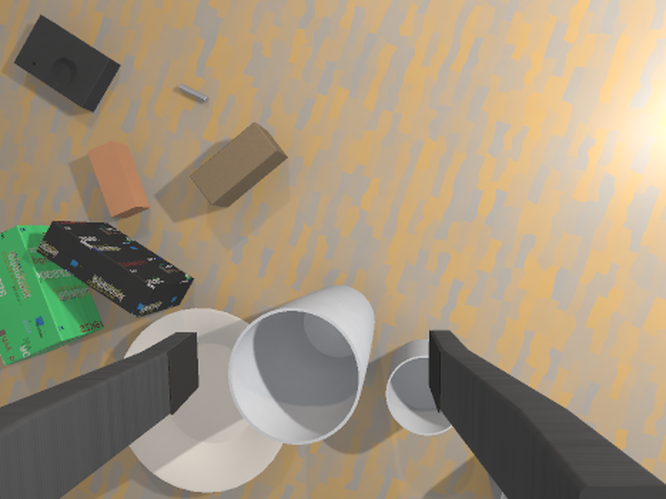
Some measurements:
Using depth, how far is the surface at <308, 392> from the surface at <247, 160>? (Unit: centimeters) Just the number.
20.3
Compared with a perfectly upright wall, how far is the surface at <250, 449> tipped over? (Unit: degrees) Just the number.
65
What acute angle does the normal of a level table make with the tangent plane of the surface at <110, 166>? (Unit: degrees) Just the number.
90
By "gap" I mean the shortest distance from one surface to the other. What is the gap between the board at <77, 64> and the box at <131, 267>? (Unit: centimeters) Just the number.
11.4
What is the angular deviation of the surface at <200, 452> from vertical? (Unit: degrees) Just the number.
65
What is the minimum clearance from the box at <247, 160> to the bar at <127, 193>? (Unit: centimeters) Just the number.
6.6
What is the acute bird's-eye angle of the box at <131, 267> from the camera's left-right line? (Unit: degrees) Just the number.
31
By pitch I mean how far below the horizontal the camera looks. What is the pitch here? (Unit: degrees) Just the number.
78
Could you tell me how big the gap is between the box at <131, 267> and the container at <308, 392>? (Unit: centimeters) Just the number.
11.3
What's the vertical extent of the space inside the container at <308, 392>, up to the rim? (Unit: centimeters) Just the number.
13.9
